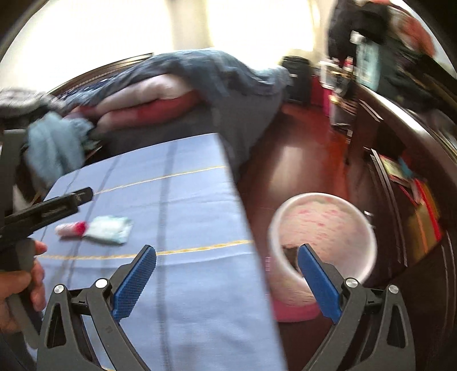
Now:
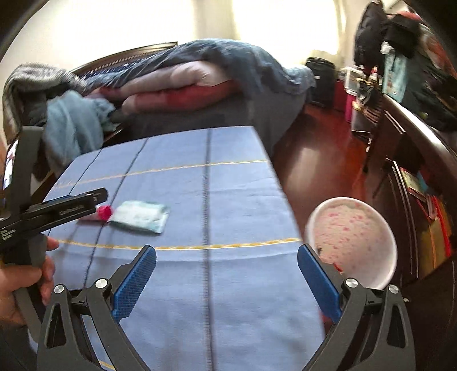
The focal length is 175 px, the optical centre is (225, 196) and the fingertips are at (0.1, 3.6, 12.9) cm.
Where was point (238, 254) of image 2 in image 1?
[187, 259]
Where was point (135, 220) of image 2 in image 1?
[103, 233]
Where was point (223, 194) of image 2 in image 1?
[178, 203]
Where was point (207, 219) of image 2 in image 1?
[163, 228]
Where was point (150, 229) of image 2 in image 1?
[114, 240]
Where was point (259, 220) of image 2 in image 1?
[209, 225]
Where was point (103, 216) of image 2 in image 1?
[78, 231]
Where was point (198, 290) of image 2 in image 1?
[153, 292]
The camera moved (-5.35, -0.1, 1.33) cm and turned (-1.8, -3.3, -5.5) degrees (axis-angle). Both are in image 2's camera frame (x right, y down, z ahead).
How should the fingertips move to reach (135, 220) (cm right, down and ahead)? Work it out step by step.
In image 1: (103, 233)
Lens distortion: too large to triangulate
Depth by eye ~ 20.9 cm
Right of the camera ~ -12.0 cm
Down from the camera ~ 3.2 cm
From the fingertips = (right, down, depth) - fingertips = (-12.0, 3.2, 20.9) - (0.1, 3.6, 12.9) = (-12.1, -0.4, 8.0) cm
Would closing now pinch that exact spot? no
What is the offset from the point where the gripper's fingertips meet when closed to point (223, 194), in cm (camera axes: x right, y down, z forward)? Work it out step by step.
In image 1: (178, 203)
Lens distortion: small
With the camera's turn undone = (178, 203) rotated by (1.8, 3.3, 5.5) degrees = (188, 193)
Disparity in x = 188 - 223 = -35 px
Pixels from centre = 188 - 225 = -37 px
Depth = (focal length * move right - pixels from centre * move ahead) / disparity = (175 * (-5.35) - (-37) * 1.33) / (-35) = (-936.25 - (-49.21)) / (-35) = -887.04 / (-35) = 25.3 cm
Right of the camera = (x - centre x) * depth / focal length = (223 - 225) * 25.3 / 175 = -0.3 cm
Down from the camera = (y - centre y) * depth / focal length = (194 - 196) * 25.3 / 175 = -0.3 cm
From the fingertips = (right, down, depth) - fingertips = (-0.3, -0.3, 25.3) - (0.1, 3.6, 12.9) = (-0.4, -3.9, 12.4) cm
Would closing now pinch that exact spot? no
